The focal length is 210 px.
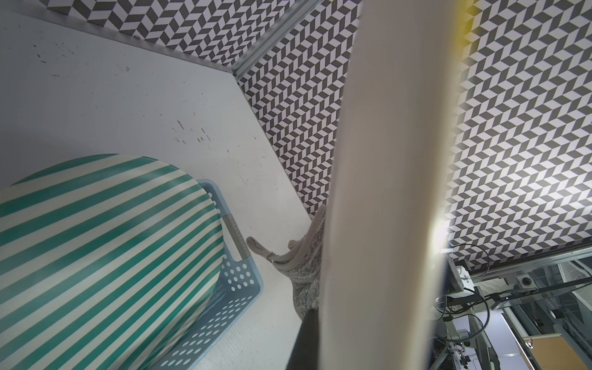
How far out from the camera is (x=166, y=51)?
19.87 inches

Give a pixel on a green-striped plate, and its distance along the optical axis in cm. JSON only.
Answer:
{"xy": [95, 256], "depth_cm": 22.5}

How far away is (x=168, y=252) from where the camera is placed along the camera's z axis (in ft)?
0.936

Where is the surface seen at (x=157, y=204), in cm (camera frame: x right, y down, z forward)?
(-20.5, 1.1, 27.6)

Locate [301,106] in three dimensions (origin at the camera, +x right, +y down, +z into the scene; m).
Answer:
(-0.031, -0.285, 0.709)

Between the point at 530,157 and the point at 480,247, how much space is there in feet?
0.966

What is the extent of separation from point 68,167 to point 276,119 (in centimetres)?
60.2

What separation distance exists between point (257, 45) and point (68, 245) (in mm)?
677

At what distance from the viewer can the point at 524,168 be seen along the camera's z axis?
584mm

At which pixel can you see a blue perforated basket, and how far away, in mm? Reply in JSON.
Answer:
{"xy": [233, 287], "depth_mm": 382}

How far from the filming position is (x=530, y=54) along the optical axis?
1.642ft

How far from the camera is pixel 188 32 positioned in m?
0.488

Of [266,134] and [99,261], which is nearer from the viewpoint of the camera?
[99,261]

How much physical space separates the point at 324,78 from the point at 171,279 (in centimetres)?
63.4

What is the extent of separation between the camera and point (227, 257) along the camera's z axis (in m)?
0.381

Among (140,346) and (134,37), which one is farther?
(134,37)

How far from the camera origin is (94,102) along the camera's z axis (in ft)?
1.131

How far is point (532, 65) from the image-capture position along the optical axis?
1.661ft

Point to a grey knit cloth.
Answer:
(304, 273)

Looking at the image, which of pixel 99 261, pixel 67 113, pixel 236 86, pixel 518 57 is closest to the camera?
pixel 99 261
